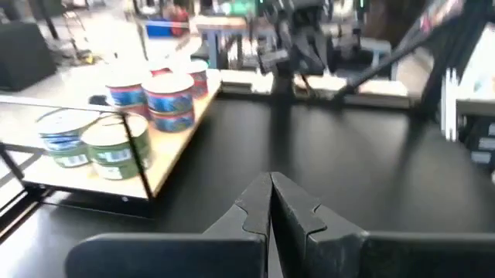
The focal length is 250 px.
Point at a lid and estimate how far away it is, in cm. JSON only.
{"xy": [167, 83], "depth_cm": 43.0}
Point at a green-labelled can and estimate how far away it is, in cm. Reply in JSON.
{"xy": [104, 137], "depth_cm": 33.2}
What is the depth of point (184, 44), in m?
3.708
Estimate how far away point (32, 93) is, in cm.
251.4
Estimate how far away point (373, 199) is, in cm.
39.0
